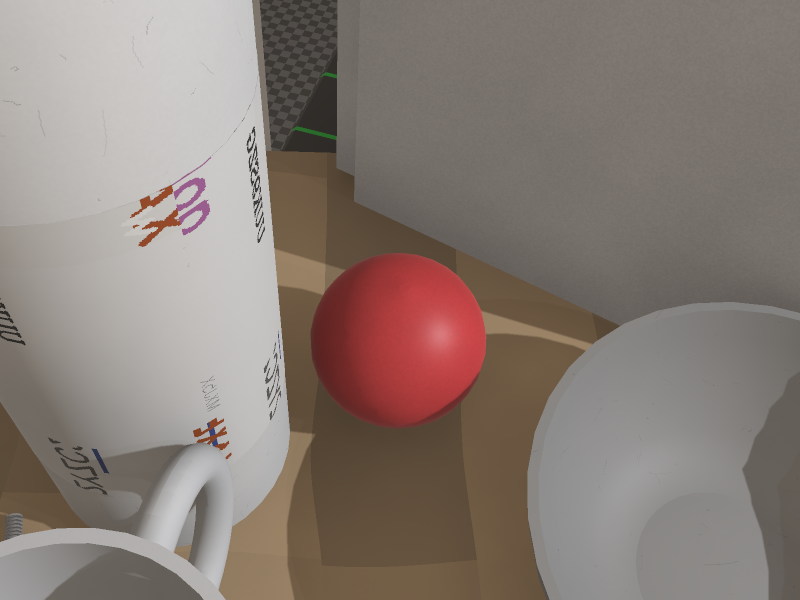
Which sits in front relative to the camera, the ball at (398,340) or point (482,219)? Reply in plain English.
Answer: Between the ball at (398,340) and point (482,219), the one more in the foreground is the ball at (398,340).
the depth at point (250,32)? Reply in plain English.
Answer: Relative to the camera, point (250,32) sits at a depth of 14.6 centimeters.
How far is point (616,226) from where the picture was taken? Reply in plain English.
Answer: The range from the camera to point (616,226) is 28.0 centimeters.
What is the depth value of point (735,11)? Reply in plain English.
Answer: Point (735,11) is at a depth of 20.9 centimeters.
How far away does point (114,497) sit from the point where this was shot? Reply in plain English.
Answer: The distance between the lens and point (114,497) is 22.3 centimeters.
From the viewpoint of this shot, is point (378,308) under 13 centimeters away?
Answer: No.
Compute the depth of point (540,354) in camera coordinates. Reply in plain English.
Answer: Along the camera's viewing axis, point (540,354) is 30.5 centimeters out.
